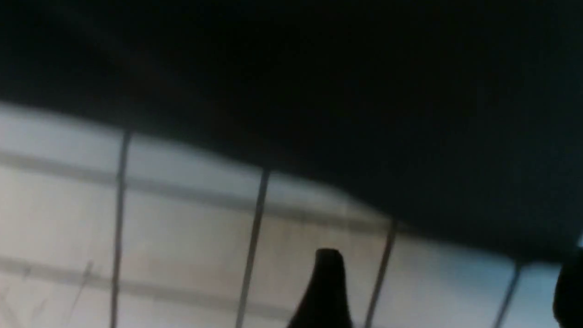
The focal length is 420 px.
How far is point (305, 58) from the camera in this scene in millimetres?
137

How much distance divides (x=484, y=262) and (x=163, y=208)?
11.7cm

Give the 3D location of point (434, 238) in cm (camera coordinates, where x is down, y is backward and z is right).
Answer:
(2.7, -14.7, 5.1)

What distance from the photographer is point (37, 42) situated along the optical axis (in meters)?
0.14

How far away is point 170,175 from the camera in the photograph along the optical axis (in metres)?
0.15

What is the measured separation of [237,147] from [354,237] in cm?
5.3

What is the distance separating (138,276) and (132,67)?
0.08 m

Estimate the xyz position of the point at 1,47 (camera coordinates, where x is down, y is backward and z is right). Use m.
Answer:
(-0.039, -0.142, -0.097)

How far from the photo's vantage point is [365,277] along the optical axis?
0.504 feet

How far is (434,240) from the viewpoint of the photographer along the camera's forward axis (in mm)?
147

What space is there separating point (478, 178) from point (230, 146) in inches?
3.35

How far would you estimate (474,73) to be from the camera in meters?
0.13

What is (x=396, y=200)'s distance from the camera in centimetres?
14.5

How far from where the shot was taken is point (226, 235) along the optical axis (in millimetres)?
154

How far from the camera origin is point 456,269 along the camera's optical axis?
0.15 m

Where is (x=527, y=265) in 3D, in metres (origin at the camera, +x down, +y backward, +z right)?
(0.036, -0.146, 0.083)
